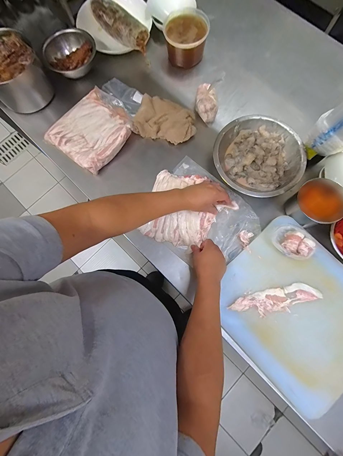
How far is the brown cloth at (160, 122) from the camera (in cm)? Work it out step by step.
Edge pixels: (136, 113), (196, 132)
True span ≈ 20.1 cm
Span in pixels = √((196 − 136)² + (132 − 113)²) = 63 px
Focal length ≈ 210 px
Depth = focal length × true span / span in pixels = 210 × 20.1 / 63 = 67.0 cm
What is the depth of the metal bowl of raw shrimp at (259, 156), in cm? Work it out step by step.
Edge pixels: (212, 157), (306, 158)
True span ≈ 28.1 cm
Span in pixels = √((306 − 212)² + (158 − 157)²) = 94 px
Depth = focal length × true span / span in pixels = 210 × 28.1 / 94 = 62.8 cm
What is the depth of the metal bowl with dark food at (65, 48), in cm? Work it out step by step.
Edge pixels: (42, 53), (95, 53)
True span ≈ 17.8 cm
Span in pixels = 95 − 42 = 53 px
Depth = focal length × true span / span in pixels = 210 × 17.8 / 53 = 70.5 cm
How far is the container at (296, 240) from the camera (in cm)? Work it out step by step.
Edge pixels: (272, 242), (315, 242)
True span ≈ 11.3 cm
Span in pixels = 315 − 272 = 43 px
Depth = focal length × true span / span in pixels = 210 × 11.3 / 43 = 55.2 cm
